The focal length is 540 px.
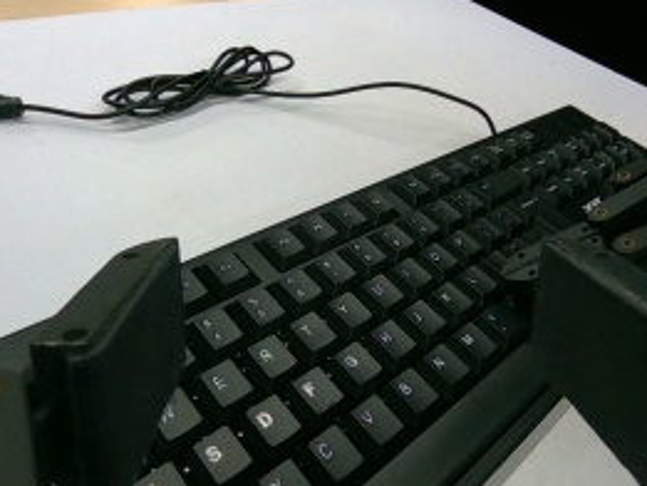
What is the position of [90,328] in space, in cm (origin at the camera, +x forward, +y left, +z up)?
(6.9, 3.0, -1.1)

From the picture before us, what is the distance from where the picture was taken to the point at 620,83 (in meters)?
0.518

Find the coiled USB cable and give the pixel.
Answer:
(202,78)

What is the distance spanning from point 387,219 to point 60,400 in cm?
20.3

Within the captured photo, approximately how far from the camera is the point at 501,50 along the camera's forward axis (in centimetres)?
51.9

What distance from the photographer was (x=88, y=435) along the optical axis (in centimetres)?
6.7

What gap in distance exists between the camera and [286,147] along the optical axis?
0.320 meters

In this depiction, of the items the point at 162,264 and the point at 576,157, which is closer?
the point at 162,264

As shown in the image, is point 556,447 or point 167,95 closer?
point 556,447

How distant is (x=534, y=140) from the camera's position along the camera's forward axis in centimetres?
34.2

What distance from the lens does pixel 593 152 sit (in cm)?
35.4

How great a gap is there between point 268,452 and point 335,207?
4.73 inches

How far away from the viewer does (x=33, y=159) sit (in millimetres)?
266

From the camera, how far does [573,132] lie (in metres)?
0.368

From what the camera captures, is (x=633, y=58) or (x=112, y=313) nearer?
(x=112, y=313)

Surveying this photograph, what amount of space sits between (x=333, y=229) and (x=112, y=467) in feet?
0.579

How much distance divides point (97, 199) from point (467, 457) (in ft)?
0.639

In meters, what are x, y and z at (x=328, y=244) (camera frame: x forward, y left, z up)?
(0.232, -0.002, 0.000)
